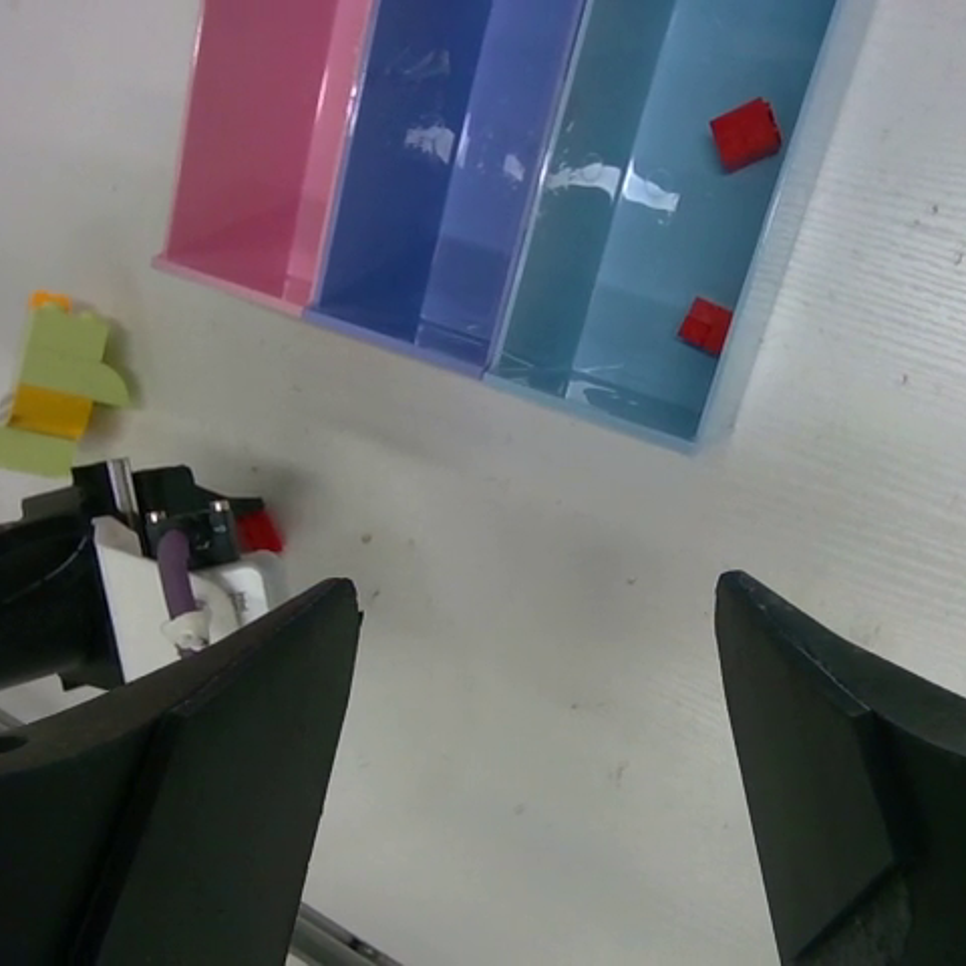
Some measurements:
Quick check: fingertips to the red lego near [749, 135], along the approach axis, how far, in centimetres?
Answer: 18.7 centimetres.
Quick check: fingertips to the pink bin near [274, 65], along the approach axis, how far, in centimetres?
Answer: 25.8 centimetres.
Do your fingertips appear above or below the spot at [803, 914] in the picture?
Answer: Above.
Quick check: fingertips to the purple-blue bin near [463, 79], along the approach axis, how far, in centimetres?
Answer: 24.8 centimetres.
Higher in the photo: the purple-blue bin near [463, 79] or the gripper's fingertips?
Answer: The purple-blue bin near [463, 79].
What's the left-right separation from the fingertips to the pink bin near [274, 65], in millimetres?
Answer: Left: 111 millimetres.
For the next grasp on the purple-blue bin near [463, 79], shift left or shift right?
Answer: Left.
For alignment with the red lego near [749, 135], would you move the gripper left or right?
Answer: Right.
